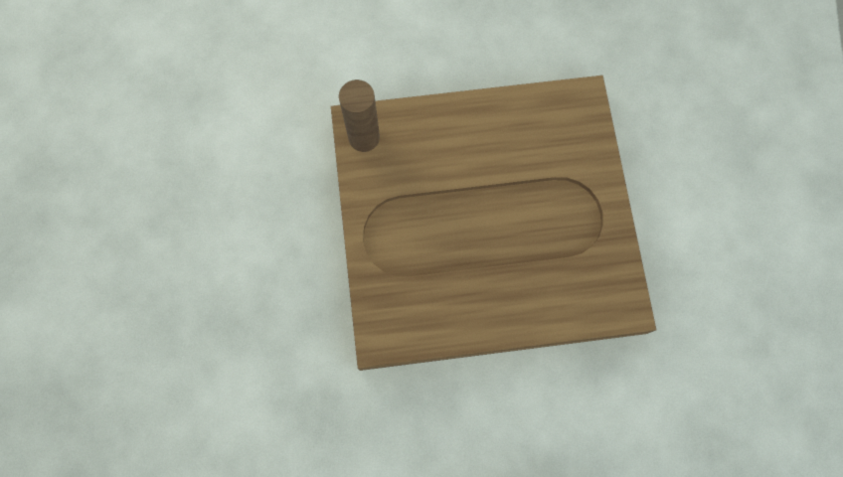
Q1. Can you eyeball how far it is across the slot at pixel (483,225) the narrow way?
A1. Approximately 5.2 cm

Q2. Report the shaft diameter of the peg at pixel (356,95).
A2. Approximately 2.0 cm

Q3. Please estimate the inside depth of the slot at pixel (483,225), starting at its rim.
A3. Approximately 0.5 cm

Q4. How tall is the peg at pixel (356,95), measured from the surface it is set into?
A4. Approximately 6.0 cm

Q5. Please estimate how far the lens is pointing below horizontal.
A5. Approximately 75 deg

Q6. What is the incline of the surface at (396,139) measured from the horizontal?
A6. Approximately 0 deg

